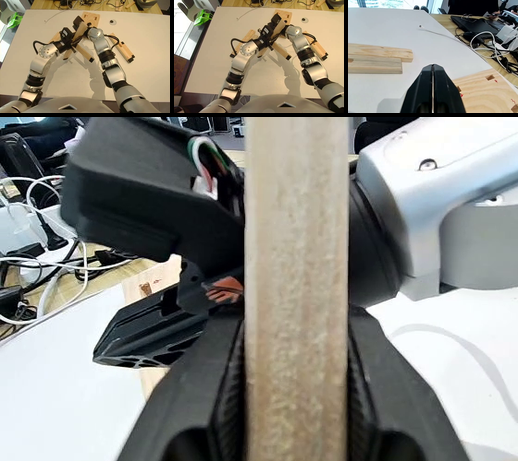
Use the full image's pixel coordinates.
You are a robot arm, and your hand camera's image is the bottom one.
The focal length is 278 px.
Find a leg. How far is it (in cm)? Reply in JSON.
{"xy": [296, 208], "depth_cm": 6.5}
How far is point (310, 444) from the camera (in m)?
0.064
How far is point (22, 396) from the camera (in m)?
0.302
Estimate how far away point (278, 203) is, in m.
0.065
